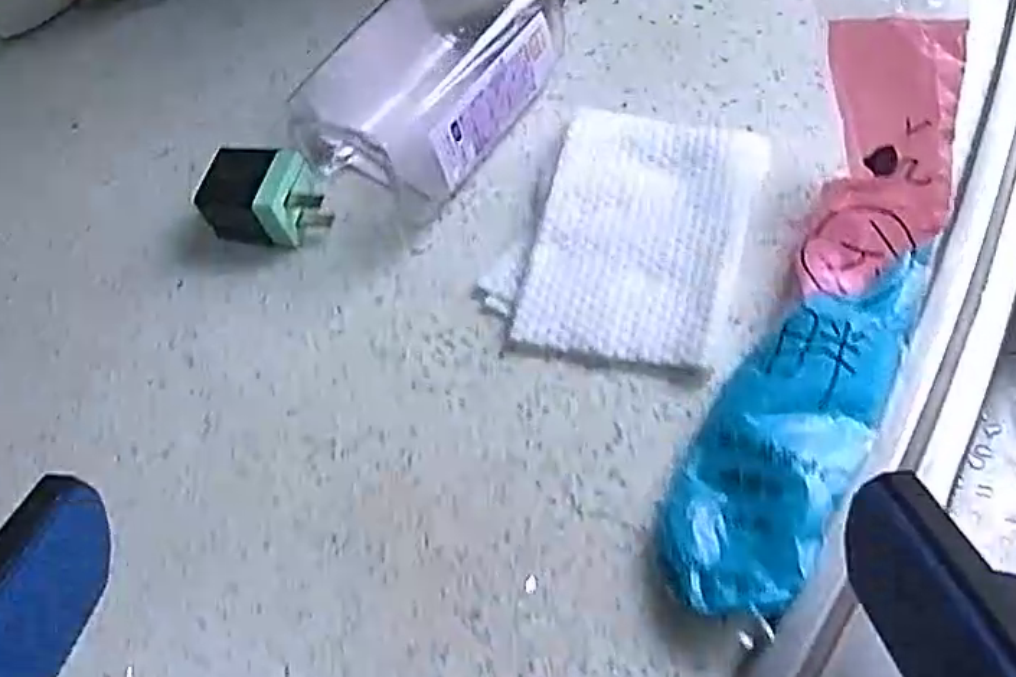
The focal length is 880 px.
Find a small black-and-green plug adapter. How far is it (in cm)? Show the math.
Location: (260, 203)
Opposite edges: (251, 246), (265, 149)
Size in pixels = √((265 - 251)² + (246 - 149)²) = 98 px
True size ≈ 3.7 cm
Distance = focal length × true size / size in pixels = 880 × 3.7 / 98 = 33.2 cm
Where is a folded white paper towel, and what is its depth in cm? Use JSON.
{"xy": [642, 239], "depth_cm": 29.5}
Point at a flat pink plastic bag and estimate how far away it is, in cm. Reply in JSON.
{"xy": [887, 146], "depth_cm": 26.3}
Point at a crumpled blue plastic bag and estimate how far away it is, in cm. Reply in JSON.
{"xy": [778, 455], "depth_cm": 22.5}
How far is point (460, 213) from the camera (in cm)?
32.4
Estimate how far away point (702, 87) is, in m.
0.337
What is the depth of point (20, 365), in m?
0.328
